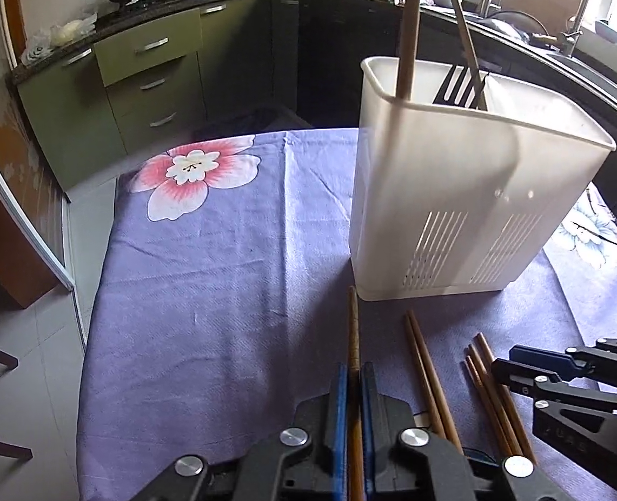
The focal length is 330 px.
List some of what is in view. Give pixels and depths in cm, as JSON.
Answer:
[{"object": "purple flowered cloth", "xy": [225, 273], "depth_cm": 26.2}, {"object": "white plastic holder", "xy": [468, 196], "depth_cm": 15.7}]

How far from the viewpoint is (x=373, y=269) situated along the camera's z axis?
0.208 metres

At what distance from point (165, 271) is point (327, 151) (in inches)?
8.49

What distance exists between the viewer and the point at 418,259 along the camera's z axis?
19.9 centimetres

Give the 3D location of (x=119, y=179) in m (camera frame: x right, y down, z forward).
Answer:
(-0.267, -0.105, 0.407)

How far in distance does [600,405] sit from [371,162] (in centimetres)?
16.9

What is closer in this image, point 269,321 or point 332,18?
point 269,321

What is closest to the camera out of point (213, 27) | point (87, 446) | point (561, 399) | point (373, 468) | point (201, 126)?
point (373, 468)

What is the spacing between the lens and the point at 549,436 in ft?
0.354

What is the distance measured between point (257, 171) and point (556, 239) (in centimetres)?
33.0

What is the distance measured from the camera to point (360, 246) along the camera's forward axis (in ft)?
0.666

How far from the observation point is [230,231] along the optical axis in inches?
11.47

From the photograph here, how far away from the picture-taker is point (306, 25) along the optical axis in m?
1.235

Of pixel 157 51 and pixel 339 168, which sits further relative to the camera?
pixel 157 51

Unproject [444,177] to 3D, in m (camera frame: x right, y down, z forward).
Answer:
(0.063, -0.036, 0.146)

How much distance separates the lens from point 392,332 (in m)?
0.225

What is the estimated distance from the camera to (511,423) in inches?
6.78

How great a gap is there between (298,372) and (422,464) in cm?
15.2
